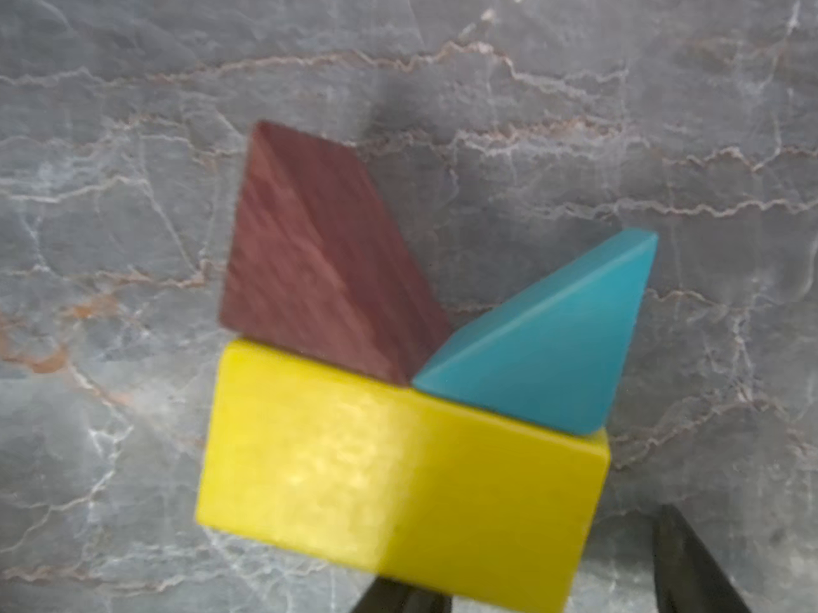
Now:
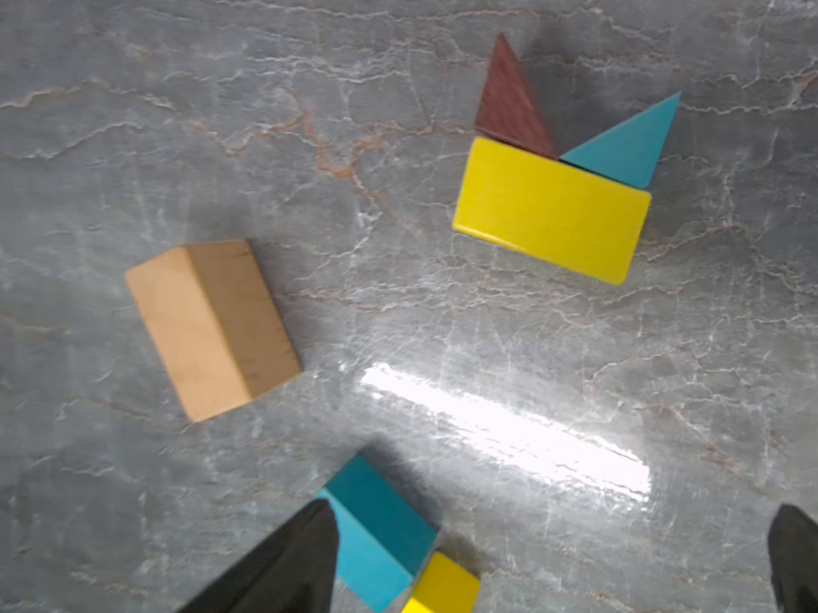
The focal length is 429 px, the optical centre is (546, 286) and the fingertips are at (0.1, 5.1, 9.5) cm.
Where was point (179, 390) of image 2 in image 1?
out of view
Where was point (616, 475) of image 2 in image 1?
out of view
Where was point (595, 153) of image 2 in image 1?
[490, 371]
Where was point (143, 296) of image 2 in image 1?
out of view
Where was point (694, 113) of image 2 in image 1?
[674, 218]
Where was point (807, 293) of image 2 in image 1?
out of view
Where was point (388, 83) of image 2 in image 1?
[110, 199]
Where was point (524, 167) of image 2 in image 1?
[335, 405]
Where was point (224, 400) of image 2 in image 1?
out of view
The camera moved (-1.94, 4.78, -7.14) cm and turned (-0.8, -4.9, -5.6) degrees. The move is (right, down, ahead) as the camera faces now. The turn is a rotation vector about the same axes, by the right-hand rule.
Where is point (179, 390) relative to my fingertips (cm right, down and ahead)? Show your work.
Match in image 1: out of view, so can't triangulate
Depth ≈ 16.6 cm
Right of the camera ≈ -14.3 cm
Down from the camera ≈ 3.8 cm
From the fingertips = (right, down, depth) - fingertips = (-14.3, 3.8, 16.6) - (0.1, 5.1, 9.5) = (-14.4, -1.3, 7.1) cm
If I closed now, would that point be between the fingertips? no
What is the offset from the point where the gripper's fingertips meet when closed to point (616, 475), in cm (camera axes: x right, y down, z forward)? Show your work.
Match in image 1: out of view, so can't triangulate
Depth ≈ 18.0 cm
Right of the camera ≈ 2.9 cm
Down from the camera ≈ 7.4 cm
From the fingertips = (right, down, depth) - fingertips = (2.9, 7.4, 18.0) - (0.1, 5.1, 9.5) = (2.8, 2.3, 8.5) cm
If I closed now, would that point be between the fingertips? no
